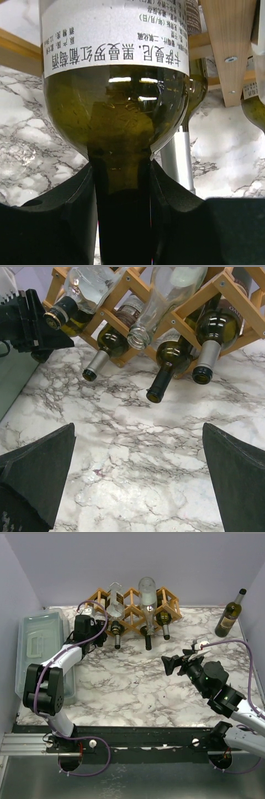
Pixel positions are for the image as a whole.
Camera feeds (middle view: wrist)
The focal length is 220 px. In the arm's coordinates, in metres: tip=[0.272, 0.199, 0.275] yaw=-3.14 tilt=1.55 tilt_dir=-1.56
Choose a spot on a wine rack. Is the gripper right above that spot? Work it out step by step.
Wine rack: pixel (242, 304)
Spot straight below the gripper: (166, 512)
Gap right in the image ≈ 0.141 m
Gap up in the image ≈ 0.228 m
Image right, in the arm's axes = (cos(yaw), sin(yaw)) = (cos(-3.14), sin(-3.14)) = (-1.000, -0.002)
Image up, in the arm's axes = (-sin(yaw), cos(yaw)) = (0.002, -1.000)
Move = gap right × image right + gap up × image up = 0.141 × (-1.000, -0.002) + 0.228 × (0.002, -1.000) = (-0.141, -0.228) m
New position = tip + move = (0.272, 0.199) + (-0.141, -0.228) = (0.131, -0.029) m
Length of the move = √((-0.141)² + (-0.228)²) = 0.268 m
Lined up (within 0.02 m)? 0.268 ≥ 0.02, so no
